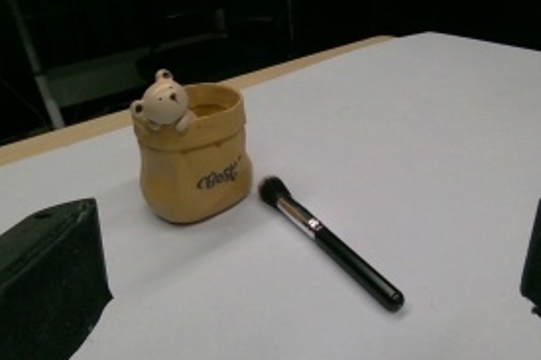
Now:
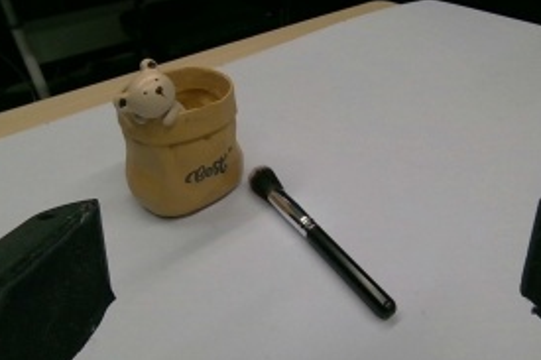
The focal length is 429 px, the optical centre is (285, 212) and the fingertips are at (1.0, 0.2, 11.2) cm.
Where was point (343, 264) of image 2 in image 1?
[351, 262]
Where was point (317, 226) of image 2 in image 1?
[324, 227]
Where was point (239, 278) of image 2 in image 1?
[248, 277]
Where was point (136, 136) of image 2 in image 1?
[151, 143]
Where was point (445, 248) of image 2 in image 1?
[451, 247]
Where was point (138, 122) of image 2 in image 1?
[153, 129]
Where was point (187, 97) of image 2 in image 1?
[200, 111]
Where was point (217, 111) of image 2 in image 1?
[227, 119]
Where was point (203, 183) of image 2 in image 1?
[214, 190]
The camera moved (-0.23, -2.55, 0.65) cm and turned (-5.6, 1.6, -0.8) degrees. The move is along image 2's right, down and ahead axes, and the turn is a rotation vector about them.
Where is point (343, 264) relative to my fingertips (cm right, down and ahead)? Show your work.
Same point in image 1: (351, 262)
Lens distortion: small
With the camera's turn undone = (351, 262) rotated by (5.6, -1.6, 0.8) degrees = (338, 221)
Shift in y = 221 - 264 = -43 px
Pixels from centre = 221 - 212 = 9 px
Depth = (focal length * move down - pixels from centre * move ahead) / shift = (429 * (-2.55) - 9 * 0.65) / (-43) = (-1093.95 - 5.85) / (-43) = -1099.8 / (-43) = 25.6 cm
Right of the camera = (x - centre x) * depth / focal length = (343 - 285) * 25.6 / 429 = 3.5 cm
Down from the camera = (y - centre y) * depth / focal length = (264 - 212) * 25.6 / 429 = 3.1 cm
From the fingertips = (right, down, depth) - fingertips = (3.5, 3.1, 25.6) - (1.0, 0.2, 11.2) = (2.5, 2.9, 14.4) cm
Is that point where the fingertips would close? no
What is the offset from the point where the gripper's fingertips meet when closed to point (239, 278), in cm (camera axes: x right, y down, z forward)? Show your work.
Same point in image 1: (248, 277)
Lens distortion: small
With the camera's turn undone = (248, 277) rotated by (5.6, -1.6, 0.8) degrees = (236, 234)
Shift in y = 234 - 278 = -44 px
Pixels from centre = 234 - 212 = 22 px
Depth = (focal length * move down - pixels from centre * move ahead) / shift = (429 * (-2.55) - 22 * 0.65) / (-44) = (-1093.95 - 14.3) / (-44) = -1108.25 / (-44) = 25.2 cm
Right of the camera = (x - centre x) * depth / focal length = (239 - 285) * 25.2 / 429 = -2.7 cm
Down from the camera = (y - centre y) * depth / focal length = (278 - 212) * 25.2 / 429 = 3.9 cm
From the fingertips = (right, down, depth) - fingertips = (-2.7, 3.9, 25.2) - (1.0, 0.2, 11.2) = (-3.7, 3.7, 14.0) cm
Is that point where the fingertips would close? no
